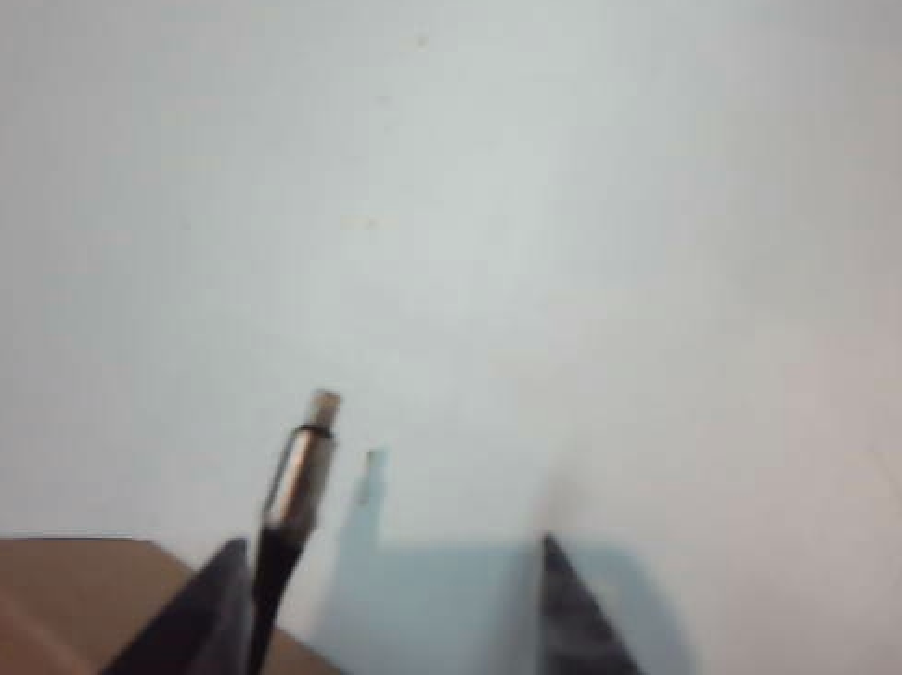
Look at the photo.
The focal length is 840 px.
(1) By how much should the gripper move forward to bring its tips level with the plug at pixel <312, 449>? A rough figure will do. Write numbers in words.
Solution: Five centimetres
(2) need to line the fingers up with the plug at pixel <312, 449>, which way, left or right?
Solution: Left
